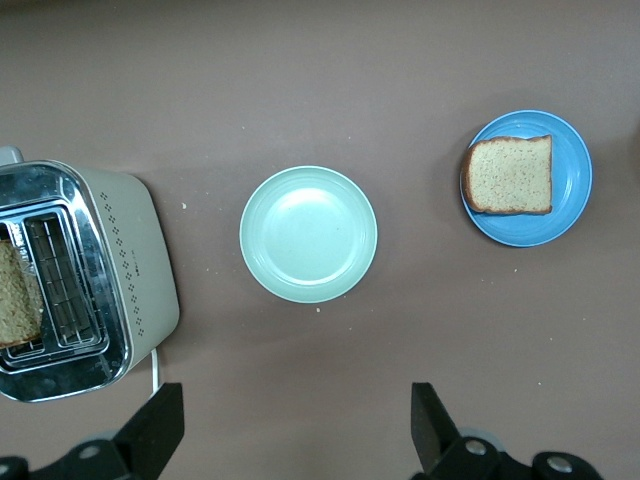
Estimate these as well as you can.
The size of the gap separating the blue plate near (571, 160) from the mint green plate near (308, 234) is 13 centimetres.
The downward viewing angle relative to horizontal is 85 degrees.
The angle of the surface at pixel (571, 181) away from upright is 71 degrees.
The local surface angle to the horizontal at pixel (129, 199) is 89 degrees.
